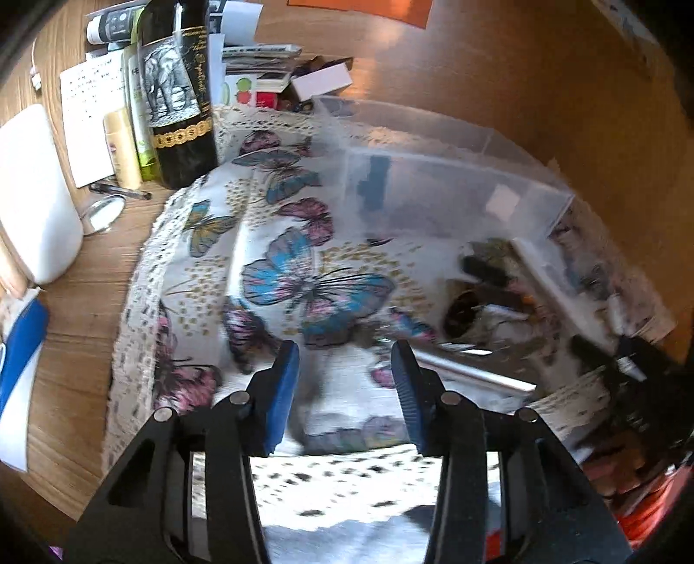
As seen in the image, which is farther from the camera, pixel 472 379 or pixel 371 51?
pixel 371 51

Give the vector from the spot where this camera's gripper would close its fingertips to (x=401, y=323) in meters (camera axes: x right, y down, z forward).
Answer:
(0.032, -0.009, 0.024)

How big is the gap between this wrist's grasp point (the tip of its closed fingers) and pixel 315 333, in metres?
0.021

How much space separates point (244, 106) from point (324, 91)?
102 mm

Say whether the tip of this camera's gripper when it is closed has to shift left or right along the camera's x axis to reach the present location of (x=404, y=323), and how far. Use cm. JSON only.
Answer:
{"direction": "right", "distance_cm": 3.4}

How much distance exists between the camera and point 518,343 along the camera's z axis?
0.155m

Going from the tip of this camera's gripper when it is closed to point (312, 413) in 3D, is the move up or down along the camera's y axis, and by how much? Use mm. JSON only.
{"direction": "down", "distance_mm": 27}

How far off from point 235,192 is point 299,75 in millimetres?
183

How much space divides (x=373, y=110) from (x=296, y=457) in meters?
0.317

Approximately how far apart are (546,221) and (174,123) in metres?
0.380

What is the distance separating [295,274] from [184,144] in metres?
0.172

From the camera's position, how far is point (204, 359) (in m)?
0.115

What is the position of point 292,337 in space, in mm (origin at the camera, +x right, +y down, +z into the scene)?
(-29, 30, 137)

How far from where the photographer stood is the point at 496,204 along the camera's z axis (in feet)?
0.631

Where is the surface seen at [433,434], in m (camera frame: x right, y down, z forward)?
(0.025, 0.045, 0.065)

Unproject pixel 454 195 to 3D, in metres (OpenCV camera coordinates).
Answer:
(0.078, -0.061, 0.176)

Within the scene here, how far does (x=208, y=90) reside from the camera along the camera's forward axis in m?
0.176

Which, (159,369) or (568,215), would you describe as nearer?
(159,369)

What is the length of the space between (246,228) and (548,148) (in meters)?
0.569

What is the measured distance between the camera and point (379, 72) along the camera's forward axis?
0.313 m

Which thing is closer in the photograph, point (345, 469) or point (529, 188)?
point (345, 469)

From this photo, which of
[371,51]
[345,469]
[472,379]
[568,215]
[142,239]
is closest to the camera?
[345,469]

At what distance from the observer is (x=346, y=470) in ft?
0.313

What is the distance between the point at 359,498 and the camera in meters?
0.087

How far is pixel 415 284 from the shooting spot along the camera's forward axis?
0.575 ft

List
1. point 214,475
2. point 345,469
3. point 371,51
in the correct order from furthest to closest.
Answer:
point 371,51 > point 345,469 > point 214,475

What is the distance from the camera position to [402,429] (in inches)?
4.42
